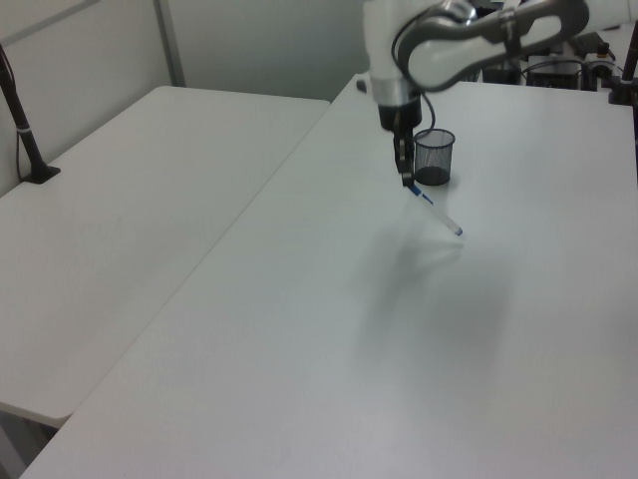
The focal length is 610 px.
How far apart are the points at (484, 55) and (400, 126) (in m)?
0.228
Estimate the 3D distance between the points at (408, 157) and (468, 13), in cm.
25.0
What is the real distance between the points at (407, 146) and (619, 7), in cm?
38.5
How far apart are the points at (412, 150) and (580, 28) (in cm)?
35.7
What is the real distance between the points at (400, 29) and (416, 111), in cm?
15.0
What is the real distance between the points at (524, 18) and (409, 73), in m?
0.171
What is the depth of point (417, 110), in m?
1.042
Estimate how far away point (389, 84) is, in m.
0.997
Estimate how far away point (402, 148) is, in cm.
106.3
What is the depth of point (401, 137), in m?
1.060
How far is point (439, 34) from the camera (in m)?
0.849
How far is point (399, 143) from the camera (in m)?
1.067
